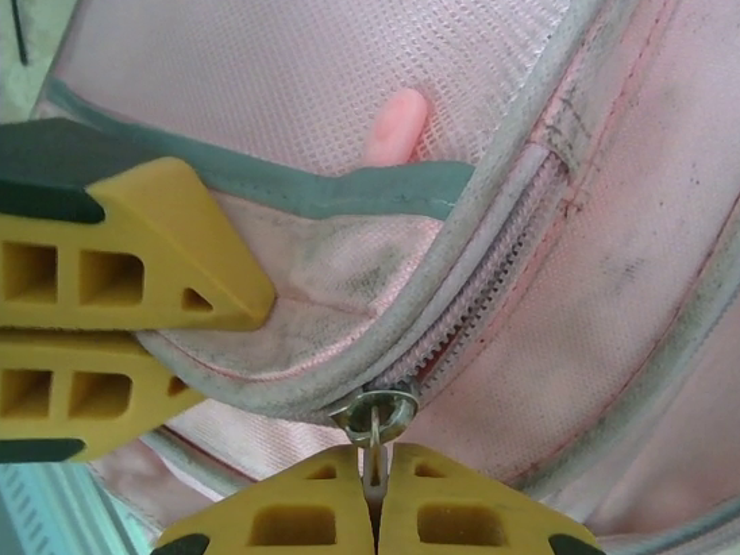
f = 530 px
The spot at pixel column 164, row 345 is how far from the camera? 96 mm from the camera.
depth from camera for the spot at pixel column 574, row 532 It's roughly 63 mm from the lens.
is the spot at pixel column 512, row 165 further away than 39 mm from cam Yes.
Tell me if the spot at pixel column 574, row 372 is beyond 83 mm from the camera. Yes.
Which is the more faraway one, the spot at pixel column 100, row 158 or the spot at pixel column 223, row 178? The spot at pixel column 223, row 178 is deeper.
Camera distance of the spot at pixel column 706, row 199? Maybe 124 mm.
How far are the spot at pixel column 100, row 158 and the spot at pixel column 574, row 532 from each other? I get 98 mm.
